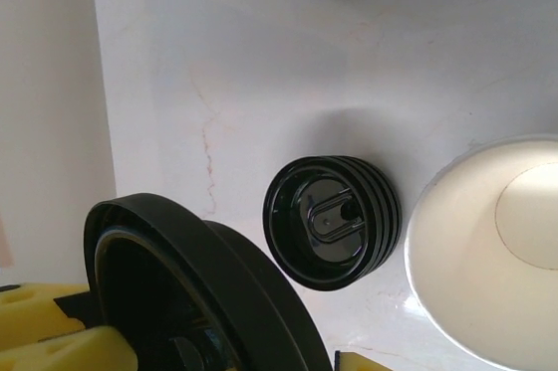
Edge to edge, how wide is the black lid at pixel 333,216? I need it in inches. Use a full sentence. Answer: The real width of the black lid at pixel 333,216 is roughly 3.8 inches.
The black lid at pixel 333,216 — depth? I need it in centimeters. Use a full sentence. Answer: In camera coordinates, the black lid at pixel 333,216 has a depth of 26.5 centimeters.
